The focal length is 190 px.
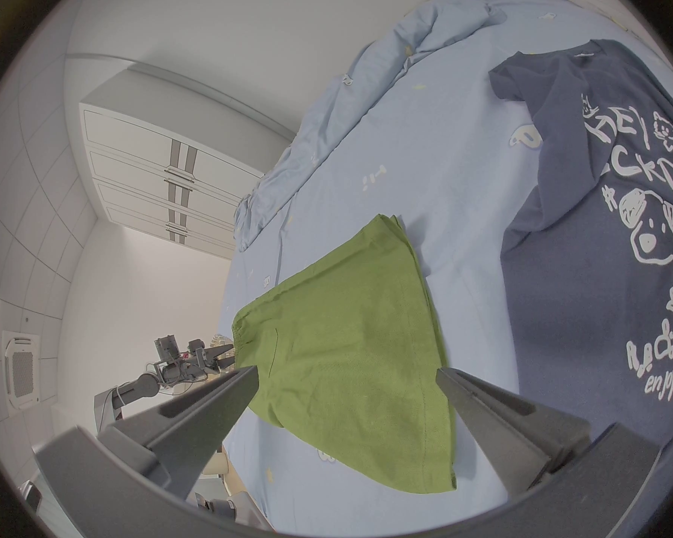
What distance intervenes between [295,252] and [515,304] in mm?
401

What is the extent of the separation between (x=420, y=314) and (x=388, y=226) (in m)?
0.103

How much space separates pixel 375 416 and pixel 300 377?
12.2cm

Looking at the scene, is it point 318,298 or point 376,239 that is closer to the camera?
point 376,239

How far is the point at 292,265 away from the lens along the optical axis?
424mm

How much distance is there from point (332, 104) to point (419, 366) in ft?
2.062

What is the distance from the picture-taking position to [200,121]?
0.922 metres

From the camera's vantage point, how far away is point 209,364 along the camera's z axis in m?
0.408

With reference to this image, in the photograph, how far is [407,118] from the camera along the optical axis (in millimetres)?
269

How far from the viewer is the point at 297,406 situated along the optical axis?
0.216 meters

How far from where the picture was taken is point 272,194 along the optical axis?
0.690 meters

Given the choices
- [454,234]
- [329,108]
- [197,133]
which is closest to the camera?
[454,234]

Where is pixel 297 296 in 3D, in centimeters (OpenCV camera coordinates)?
(-6.8, 4.8, 33.1)

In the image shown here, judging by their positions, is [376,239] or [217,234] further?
[217,234]

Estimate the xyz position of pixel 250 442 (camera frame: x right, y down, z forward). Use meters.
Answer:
(-0.223, 0.433, 0.362)

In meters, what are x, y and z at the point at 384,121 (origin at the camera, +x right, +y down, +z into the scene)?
(0.091, -0.288, 0.321)

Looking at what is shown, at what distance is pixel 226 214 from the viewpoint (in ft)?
5.072

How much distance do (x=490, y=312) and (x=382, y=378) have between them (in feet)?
0.370

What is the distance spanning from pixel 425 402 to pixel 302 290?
244 mm

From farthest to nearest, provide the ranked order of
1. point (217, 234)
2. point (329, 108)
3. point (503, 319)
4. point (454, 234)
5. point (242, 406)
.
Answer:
point (217, 234) → point (329, 108) → point (454, 234) → point (503, 319) → point (242, 406)

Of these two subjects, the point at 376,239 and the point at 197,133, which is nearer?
the point at 376,239

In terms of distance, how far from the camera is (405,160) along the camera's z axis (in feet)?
0.796

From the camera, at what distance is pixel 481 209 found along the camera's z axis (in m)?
0.145
